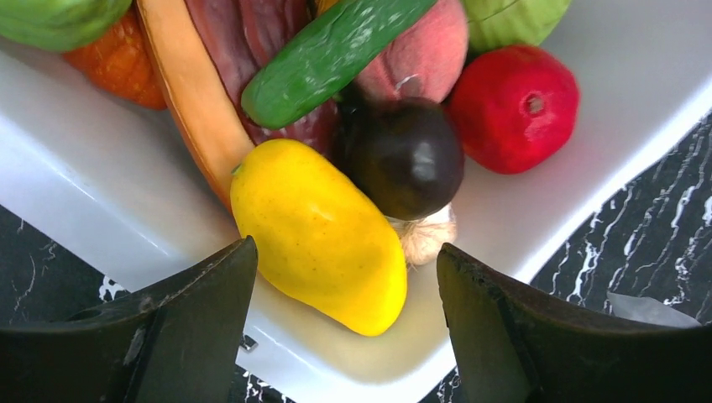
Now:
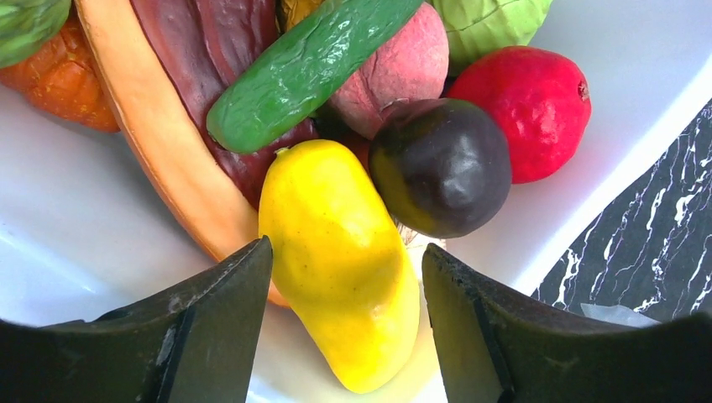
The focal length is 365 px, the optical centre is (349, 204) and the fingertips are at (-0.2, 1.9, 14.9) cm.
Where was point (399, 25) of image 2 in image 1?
[420, 12]
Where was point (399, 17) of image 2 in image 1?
[420, 5]
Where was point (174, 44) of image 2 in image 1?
[216, 29]
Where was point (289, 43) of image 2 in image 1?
[316, 28]
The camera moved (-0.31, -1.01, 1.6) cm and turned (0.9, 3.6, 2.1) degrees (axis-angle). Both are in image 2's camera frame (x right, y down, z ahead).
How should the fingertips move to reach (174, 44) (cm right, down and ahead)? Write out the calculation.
Same point in image 1: (216, 29)
Lens distortion: small
Without the rotation = (216, 29) rotated by (-0.9, -3.6, -2.1) degrees = (184, 37)
Disparity in x = 184 - 174 = 10 px
Pixels from centre = 184 - 349 = -165 px
Depth = (focal length * move right - pixels from centre * move ahead) / disparity = (365 * (-0.31) - (-165) * 1.6) / 10 = (-113.15 - (-264)) / 10 = 150.85 / 10 = 15.1 cm
Right of the camera: about -7.4 cm
Down from the camera: about -6.8 cm
From the fingertips = (right, down, depth) - fingertips = (-7.4, -6.8, 15.1) - (-0.2, 1.9, 14.9) = (-7.2, -8.7, 0.2) cm
Would the fingertips close on that exact spot? no
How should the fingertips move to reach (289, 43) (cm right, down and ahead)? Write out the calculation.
Same point in image 1: (316, 28)
Lens distortion: small
Without the rotation = (316, 28) rotated by (-0.9, -3.6, -2.1) degrees = (287, 35)
Disparity in y = 35 - 43 = -8 px, too small to triangulate
Depth by eye: about 14.1 cm
Right of the camera = (x - centre x) * depth / focal length = (289 - 349) * 14.1 / 365 = -2.3 cm
Down from the camera = (y - centre y) * depth / focal length = (43 - 204) * 14.1 / 365 = -6.2 cm
From the fingertips = (right, down, depth) - fingertips = (-2.3, -6.2, 14.1) - (-0.2, 1.9, 14.9) = (-2.1, -8.1, -0.8) cm
Would the fingertips close on that exact spot? no
